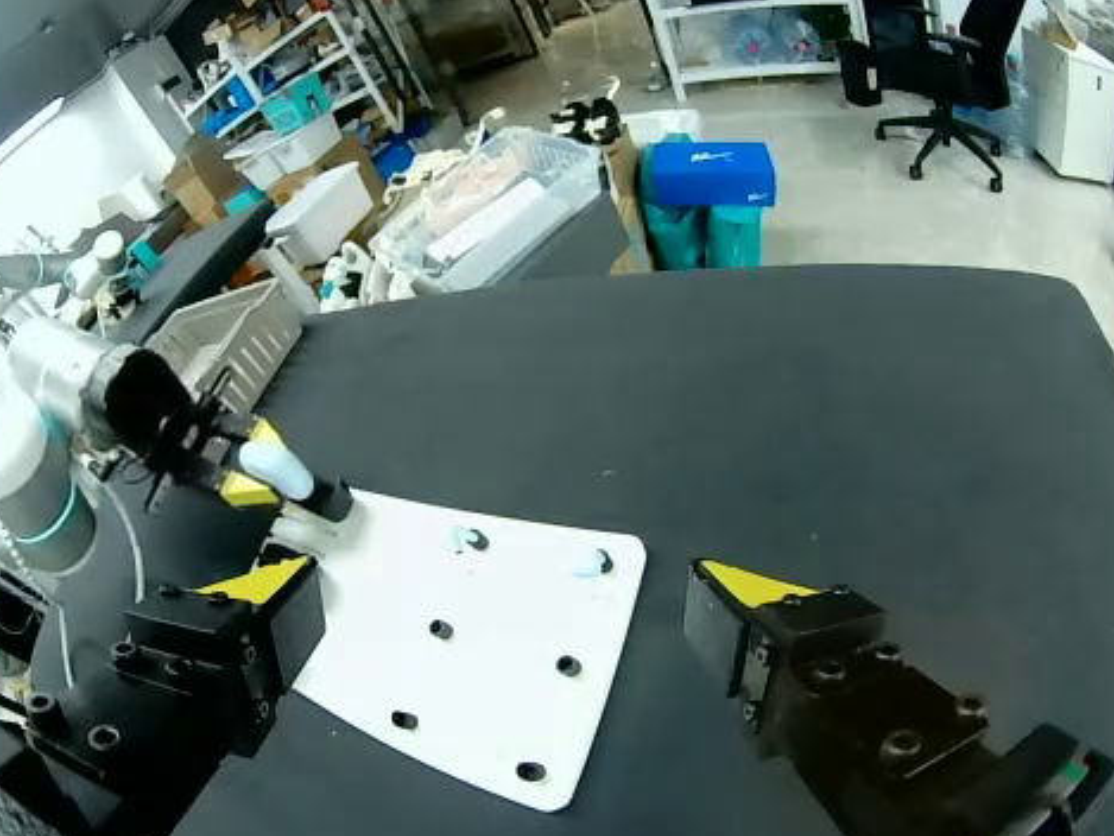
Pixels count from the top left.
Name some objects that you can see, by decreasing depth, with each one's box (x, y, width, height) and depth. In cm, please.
cardboard box: [233, 17, 52, 40]; 285.0 cm
cardboard box: [164, 135, 81, 91]; 283.2 cm
cardboard box: [606, 131, 50, 142]; 119.2 cm
teal bin: [705, 207, 57, 61]; 114.9 cm
clear plastic bin: [371, 128, 230, 164]; 84.9 cm
white plastic basket: [145, 278, 157, 138]; 53.6 cm
white board with holes: [295, 489, 351, 323]; 25.0 cm

